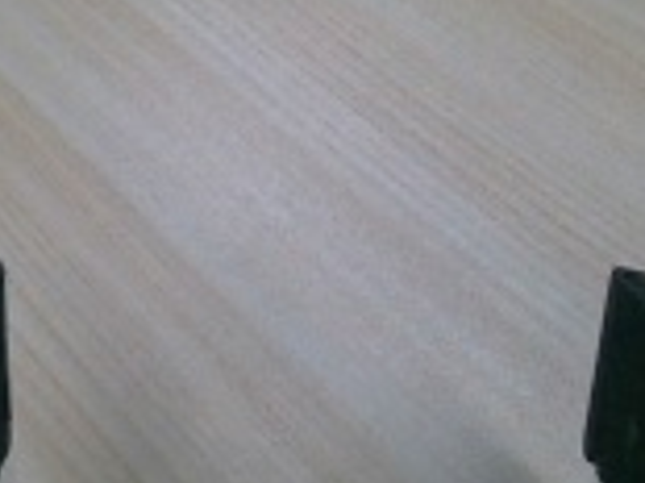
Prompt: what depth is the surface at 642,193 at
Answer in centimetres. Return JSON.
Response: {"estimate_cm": 14.5}

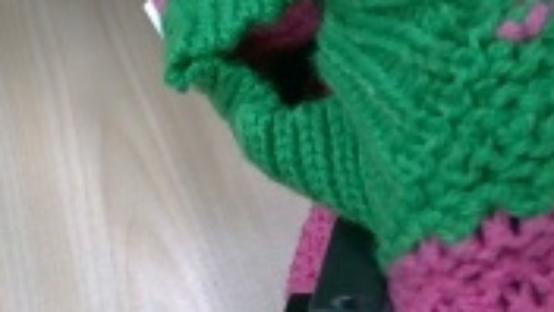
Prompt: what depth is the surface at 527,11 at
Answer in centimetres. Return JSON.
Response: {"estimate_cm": 6.1}

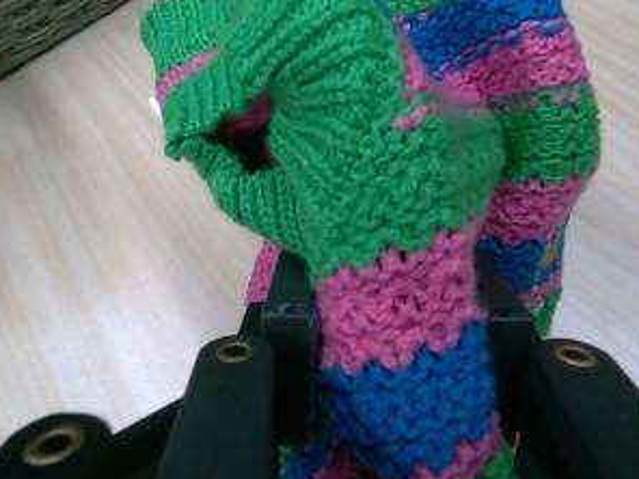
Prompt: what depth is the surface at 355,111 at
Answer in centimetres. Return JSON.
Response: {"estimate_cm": 6.5}

